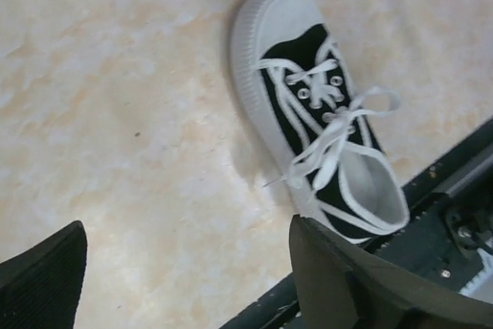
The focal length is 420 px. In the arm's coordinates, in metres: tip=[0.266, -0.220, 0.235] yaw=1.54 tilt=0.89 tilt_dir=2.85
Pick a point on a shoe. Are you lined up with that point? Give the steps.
Shoe: pixel (303, 103)
Where the gripper would land, going straight down: (116, 190)
Gap right in the image ≈ 0.152 m
Gap up in the image ≈ 0.077 m
Image right, in the arm's axes = (cos(yaw), sin(yaw)) = (cos(1.54), sin(1.54)) = (0.031, 1.000)
Image up, in the arm's axes = (-sin(yaw), cos(yaw)) = (-1.000, 0.031)
Move = gap right · image right + gap up · image up = 0.152 · (0.031, 1.000) + 0.077 · (-1.000, 0.031) = (-0.072, 0.154) m
Goal = tip + move = (0.266, -0.220) + (-0.072, 0.154) = (0.194, -0.066) m
Distance to move = √((-0.072)² + 0.154²) = 0.170 m
Lined up (within 0.02 m)? 0.170 ≥ 0.02, so no
